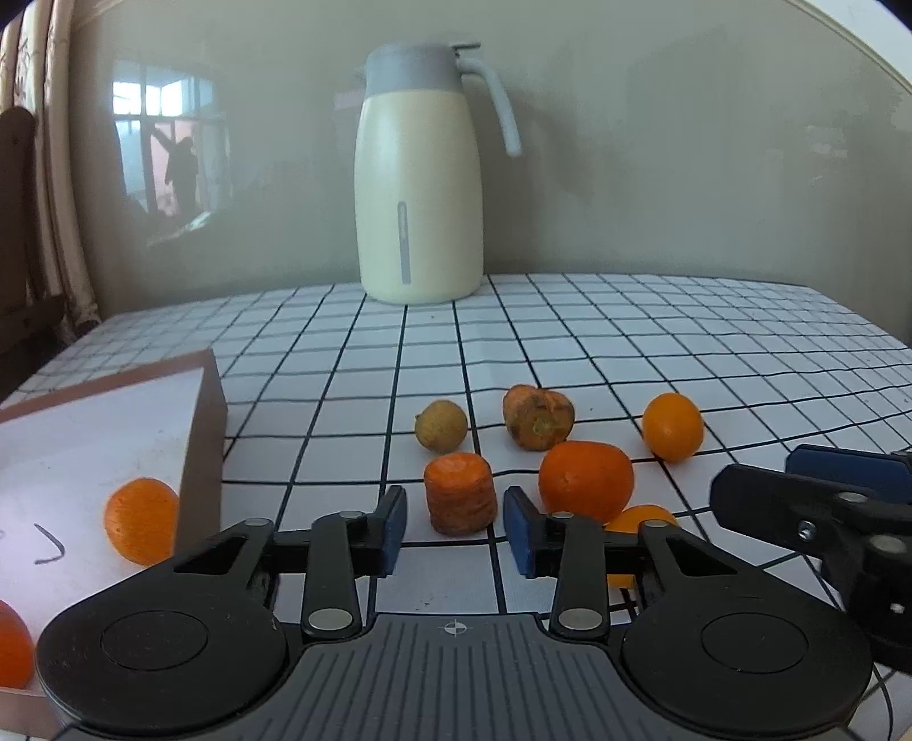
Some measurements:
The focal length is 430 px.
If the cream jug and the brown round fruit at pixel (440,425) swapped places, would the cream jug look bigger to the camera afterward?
yes
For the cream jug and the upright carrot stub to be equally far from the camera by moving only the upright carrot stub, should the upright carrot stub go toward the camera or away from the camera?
away from the camera
